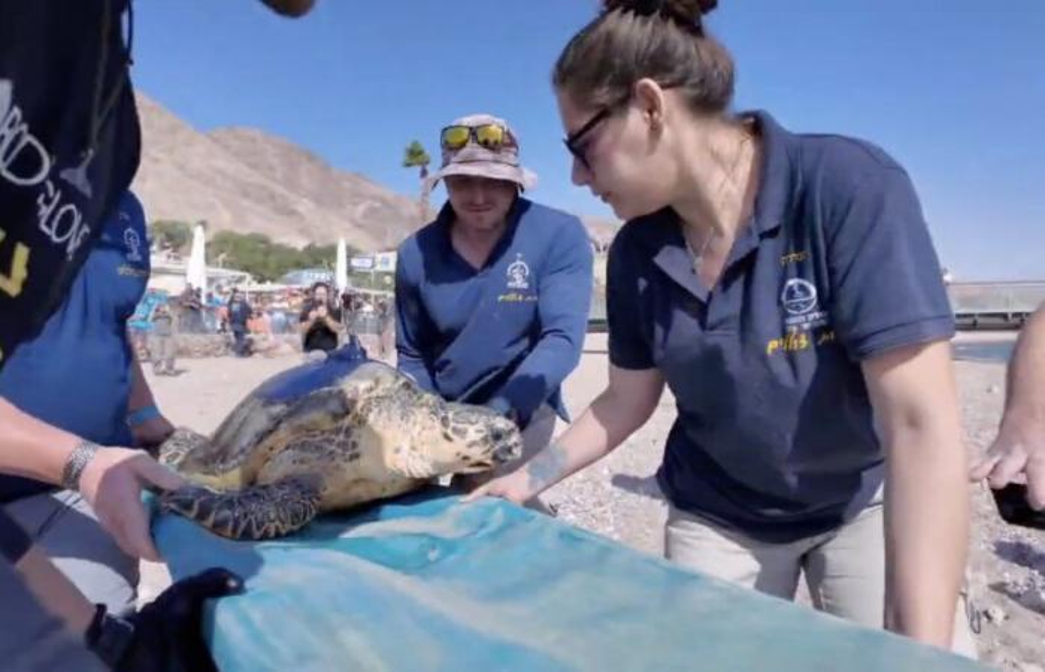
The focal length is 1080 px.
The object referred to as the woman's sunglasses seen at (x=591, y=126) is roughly 0.18 meters long.
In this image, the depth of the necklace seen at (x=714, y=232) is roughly 1.54 meters.
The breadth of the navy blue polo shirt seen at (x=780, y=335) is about 0.47 meters.
